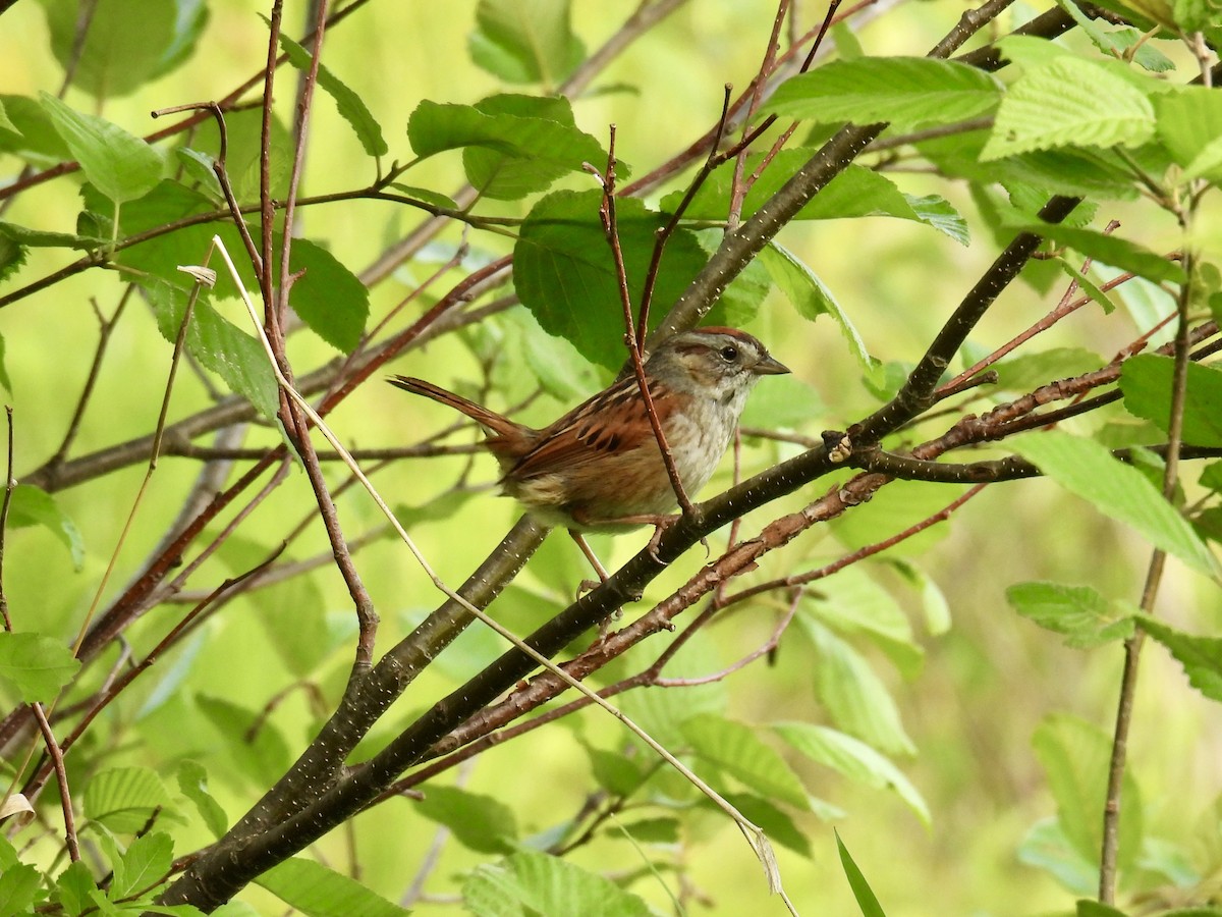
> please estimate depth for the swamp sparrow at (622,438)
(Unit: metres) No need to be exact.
roughly 0.57 metres
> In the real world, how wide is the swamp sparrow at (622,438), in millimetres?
roughly 41 millimetres
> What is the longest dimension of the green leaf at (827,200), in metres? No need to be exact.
roughly 0.07 metres
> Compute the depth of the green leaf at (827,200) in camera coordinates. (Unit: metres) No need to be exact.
roughly 0.44 metres
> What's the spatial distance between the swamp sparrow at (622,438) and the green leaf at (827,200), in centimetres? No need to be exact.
roughly 15 centimetres
